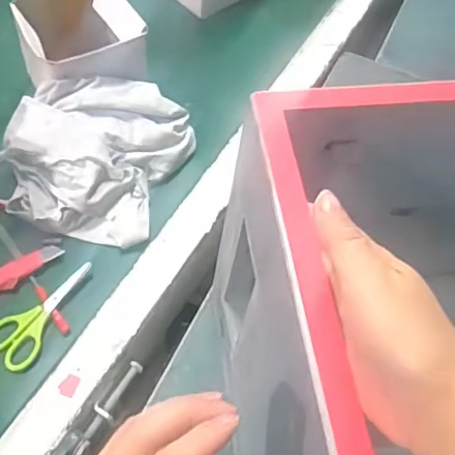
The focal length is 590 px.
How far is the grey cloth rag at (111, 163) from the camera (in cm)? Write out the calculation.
Edge pixels: (3, 145), (196, 145)
Physical size ≈ 22.6 cm
Size in pixels = 196 - 3 = 193 px
Depth = focal length × physical size / size in pixels = 590 × 22.6 / 193 = 69.1 cm
